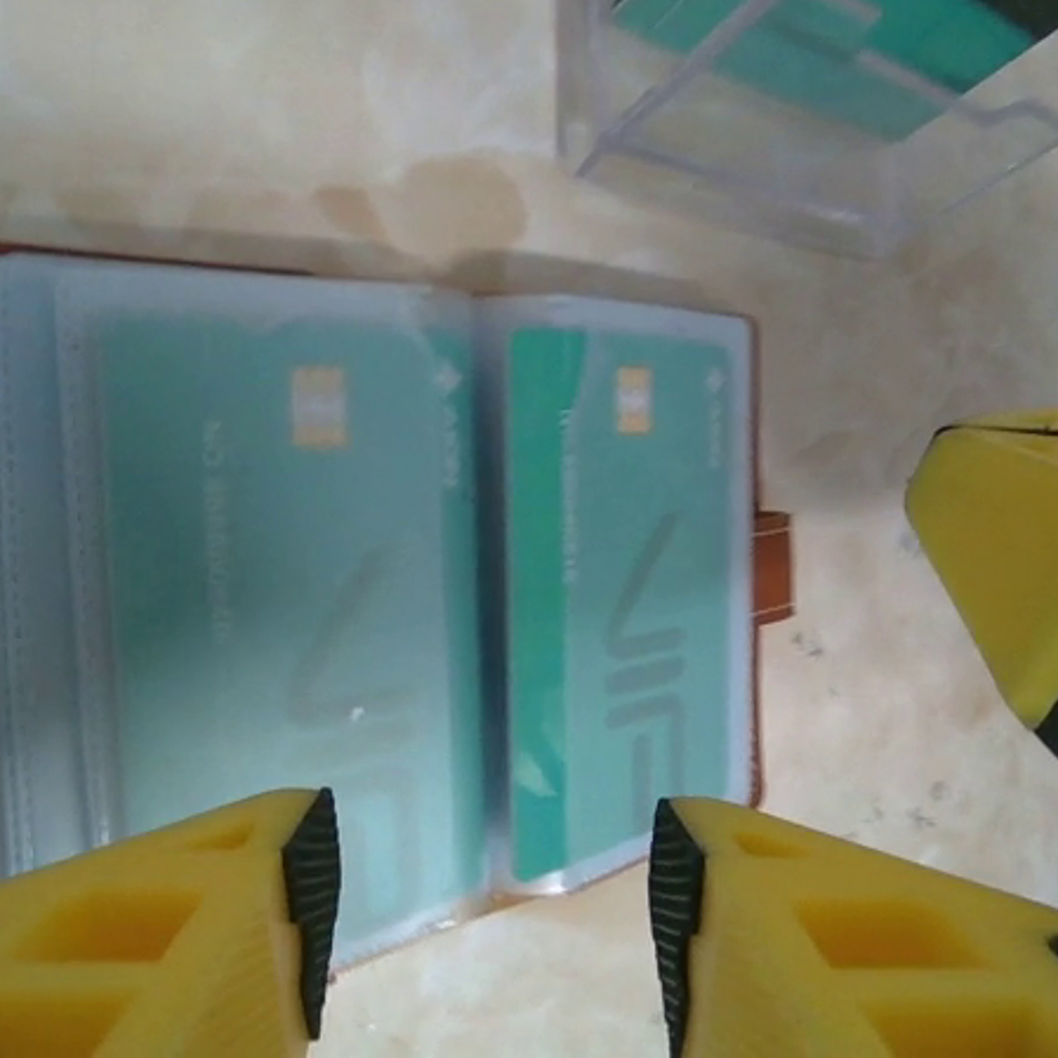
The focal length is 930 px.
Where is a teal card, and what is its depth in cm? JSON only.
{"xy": [627, 679], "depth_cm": 15.7}
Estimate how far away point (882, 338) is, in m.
0.23
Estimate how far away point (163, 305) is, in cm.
10.9
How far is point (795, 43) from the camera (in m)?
0.15
